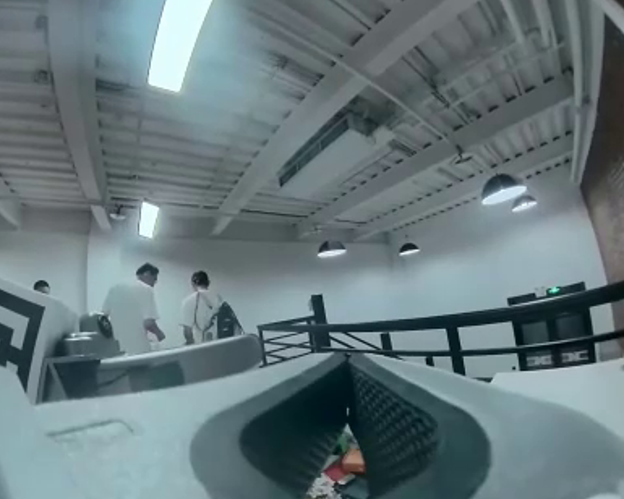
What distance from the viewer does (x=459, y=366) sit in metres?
1.243

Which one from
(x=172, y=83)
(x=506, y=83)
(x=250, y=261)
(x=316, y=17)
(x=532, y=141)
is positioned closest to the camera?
(x=172, y=83)

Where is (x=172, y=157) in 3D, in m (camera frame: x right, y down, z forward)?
(-1.690, -1.056, 2.678)

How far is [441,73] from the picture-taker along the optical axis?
1.699 metres

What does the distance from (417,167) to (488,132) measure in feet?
3.562

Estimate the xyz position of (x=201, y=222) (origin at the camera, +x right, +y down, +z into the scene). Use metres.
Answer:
(-2.106, -0.485, 4.551)

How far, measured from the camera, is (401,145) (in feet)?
9.801

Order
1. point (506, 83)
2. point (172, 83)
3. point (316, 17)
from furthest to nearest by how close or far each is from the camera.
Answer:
1. point (506, 83)
2. point (316, 17)
3. point (172, 83)

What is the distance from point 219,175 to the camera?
325.1 cm

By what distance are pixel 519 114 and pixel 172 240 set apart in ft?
18.108

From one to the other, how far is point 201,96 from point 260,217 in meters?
3.068

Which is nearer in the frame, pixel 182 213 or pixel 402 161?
pixel 402 161

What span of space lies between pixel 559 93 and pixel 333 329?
3545mm

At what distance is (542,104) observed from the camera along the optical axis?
1.728m

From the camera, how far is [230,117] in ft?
7.244

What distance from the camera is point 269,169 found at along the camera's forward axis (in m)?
2.658

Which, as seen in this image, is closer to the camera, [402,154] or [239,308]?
[402,154]

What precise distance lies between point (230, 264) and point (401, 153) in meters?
3.619

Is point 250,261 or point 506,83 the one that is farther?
point 250,261

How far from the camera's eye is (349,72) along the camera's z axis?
5.051 ft

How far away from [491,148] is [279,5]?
375.4cm

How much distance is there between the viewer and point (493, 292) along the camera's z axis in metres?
5.063

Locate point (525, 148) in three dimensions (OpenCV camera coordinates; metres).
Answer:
(3.745, -1.770, 3.134)
